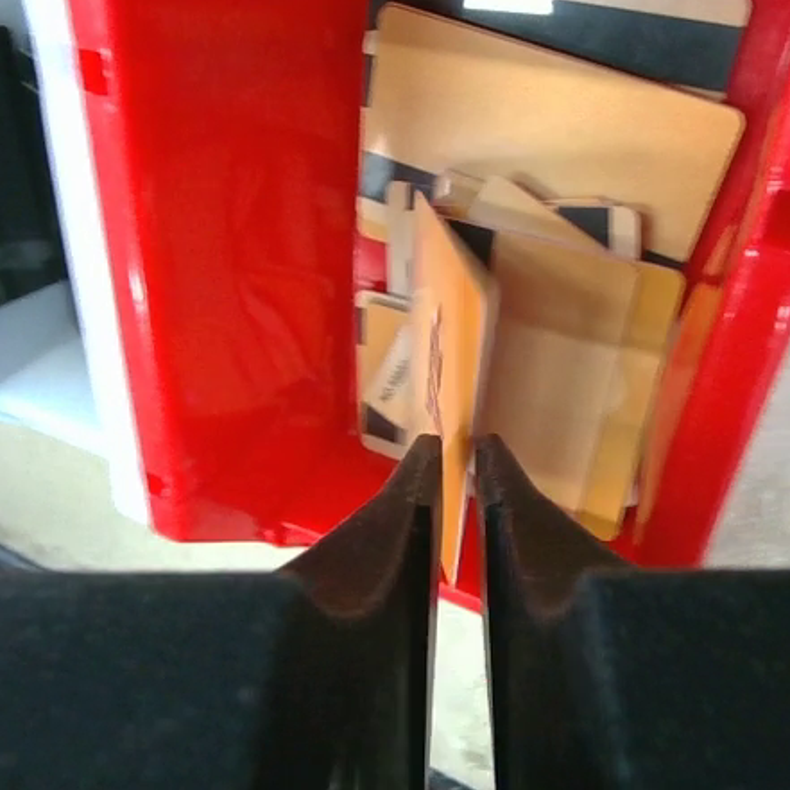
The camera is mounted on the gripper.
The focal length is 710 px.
I need the approach-axis distance from the fingertips to the tan card near 477,103. Report lengths in millimeters. Answer: 66 mm
Work out how far left or right the tan card near 477,103 is from the claw. Report lengths in millimeters. Answer: right by 4 mm
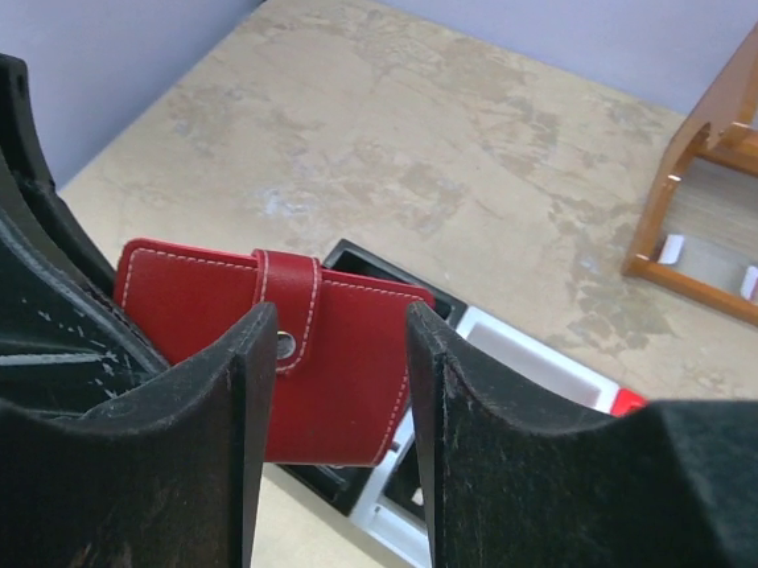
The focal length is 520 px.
I need the approach-axis distance from the fingertips to the strap near 287,278. Report lengths in millimeters. Answer: 16 mm
Work out how far left or right the strap near 287,278 is from the claw. Report lengths in millimeters. Answer: left by 17 mm
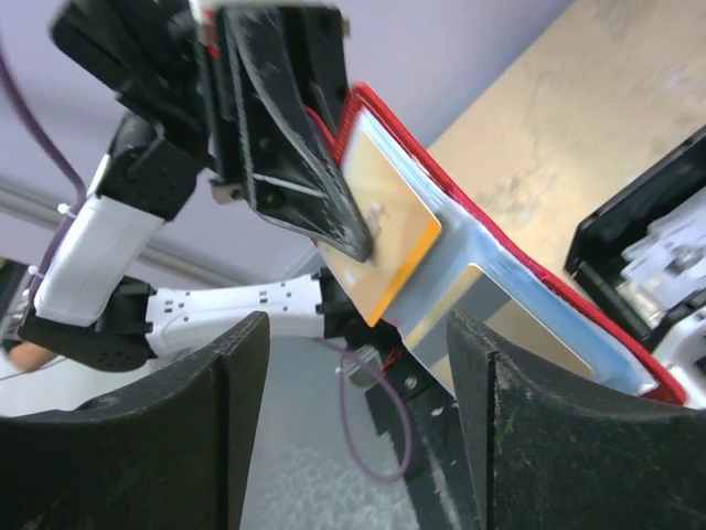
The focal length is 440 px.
I need the approach-axis distance from the fingertips to the red cover near 361,98. Report lengths in millimeters. Answer: 76 mm
Work out how far left or right the tan credit card near 405,229 is from the claw. Report lengths in millimeters. Answer: right by 19 mm
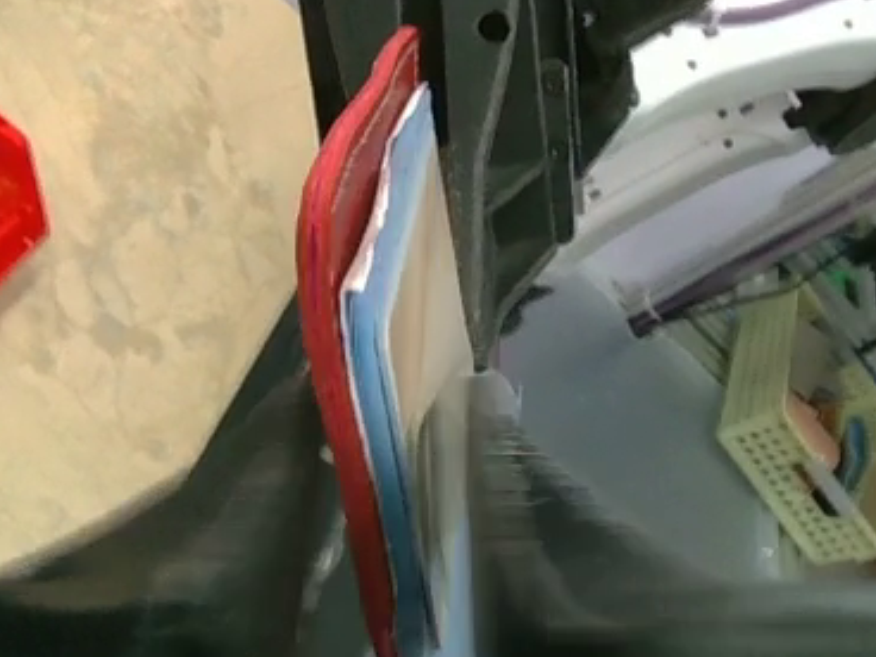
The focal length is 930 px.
Work out how far left or right the red cover near 343,174 is from the claw. Report lengths in millimeters. Answer: left by 5 mm
